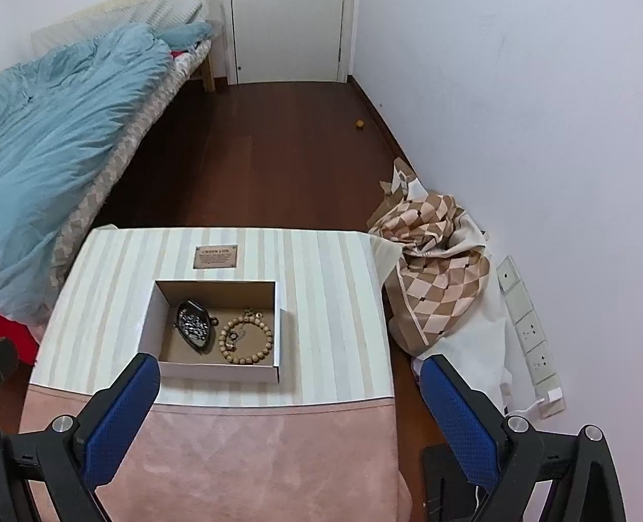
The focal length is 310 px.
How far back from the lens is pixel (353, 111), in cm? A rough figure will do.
189
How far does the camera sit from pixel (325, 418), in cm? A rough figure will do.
37
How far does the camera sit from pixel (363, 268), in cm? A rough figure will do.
53
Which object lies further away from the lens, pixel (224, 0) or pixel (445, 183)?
pixel (224, 0)
